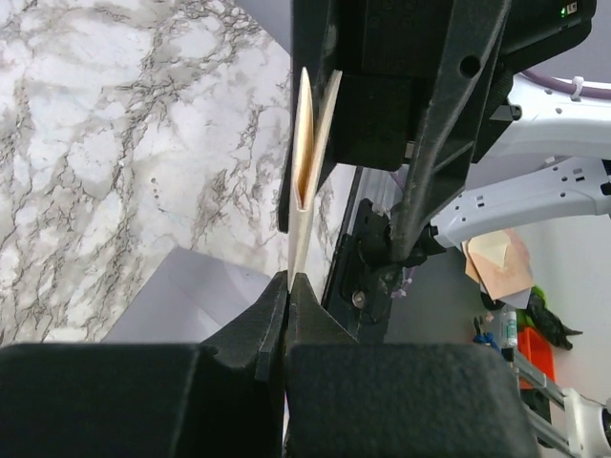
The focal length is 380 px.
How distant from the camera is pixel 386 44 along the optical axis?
177mm

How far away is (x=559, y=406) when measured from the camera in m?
0.938

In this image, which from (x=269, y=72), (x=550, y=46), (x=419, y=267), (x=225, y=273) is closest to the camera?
(x=550, y=46)

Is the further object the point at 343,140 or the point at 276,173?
the point at 276,173

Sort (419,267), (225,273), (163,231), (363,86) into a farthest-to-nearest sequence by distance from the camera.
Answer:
(419,267)
(225,273)
(163,231)
(363,86)

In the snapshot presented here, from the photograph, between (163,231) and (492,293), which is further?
(492,293)

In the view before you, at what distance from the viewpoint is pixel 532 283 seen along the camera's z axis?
2.856ft

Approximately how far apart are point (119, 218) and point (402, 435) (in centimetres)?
41.6

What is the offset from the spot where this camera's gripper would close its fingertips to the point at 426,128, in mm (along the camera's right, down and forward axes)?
(54, -61, 1)

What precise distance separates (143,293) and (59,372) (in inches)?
15.08

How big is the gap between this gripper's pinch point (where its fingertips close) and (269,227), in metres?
0.373

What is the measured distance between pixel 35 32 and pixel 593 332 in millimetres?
2664

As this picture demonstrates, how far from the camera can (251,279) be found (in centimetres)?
47.3

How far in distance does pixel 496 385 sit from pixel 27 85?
47.6 cm

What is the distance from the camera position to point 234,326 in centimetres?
9.1

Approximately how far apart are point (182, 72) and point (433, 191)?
0.437 meters

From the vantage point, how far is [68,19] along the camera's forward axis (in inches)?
16.38

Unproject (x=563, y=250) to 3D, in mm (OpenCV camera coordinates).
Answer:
(1638, 108, 2380)

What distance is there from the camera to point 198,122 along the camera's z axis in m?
0.491

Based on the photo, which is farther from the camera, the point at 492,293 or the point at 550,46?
the point at 492,293

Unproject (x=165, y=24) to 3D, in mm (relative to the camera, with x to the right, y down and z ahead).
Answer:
(-195, -285, 504)

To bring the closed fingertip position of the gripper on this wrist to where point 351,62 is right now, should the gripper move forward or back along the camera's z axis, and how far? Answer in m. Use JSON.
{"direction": "forward", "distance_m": 0.039}

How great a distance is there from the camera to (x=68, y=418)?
0.030 metres

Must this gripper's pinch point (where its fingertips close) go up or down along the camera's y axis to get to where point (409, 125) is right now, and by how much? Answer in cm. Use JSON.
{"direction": "up", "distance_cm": 7.5}

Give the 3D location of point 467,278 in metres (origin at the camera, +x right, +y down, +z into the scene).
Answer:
(0.349, 0.098, 0.820)

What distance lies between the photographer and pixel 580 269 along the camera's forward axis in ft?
7.431

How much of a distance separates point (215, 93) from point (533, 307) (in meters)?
2.231
